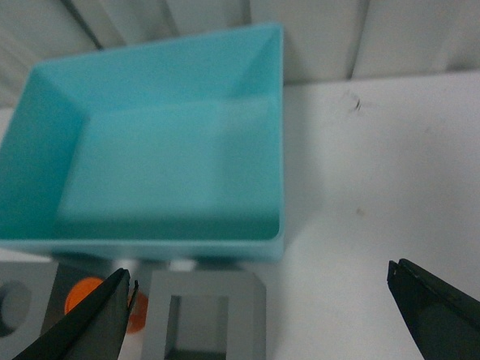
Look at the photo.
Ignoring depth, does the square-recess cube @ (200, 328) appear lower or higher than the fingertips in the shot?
Lower
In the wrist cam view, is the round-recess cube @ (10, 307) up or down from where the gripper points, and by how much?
Down: 18.1 cm
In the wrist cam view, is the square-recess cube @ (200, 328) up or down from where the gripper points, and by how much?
Down: 15.6 cm
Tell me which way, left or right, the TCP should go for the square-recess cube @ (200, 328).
Left
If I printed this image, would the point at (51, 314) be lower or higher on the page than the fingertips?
Lower
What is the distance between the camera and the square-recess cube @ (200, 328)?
Around 26.5 cm
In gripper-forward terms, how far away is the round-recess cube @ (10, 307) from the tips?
Around 14.2 cm
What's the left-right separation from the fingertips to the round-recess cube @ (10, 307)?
Left: 21.6 cm
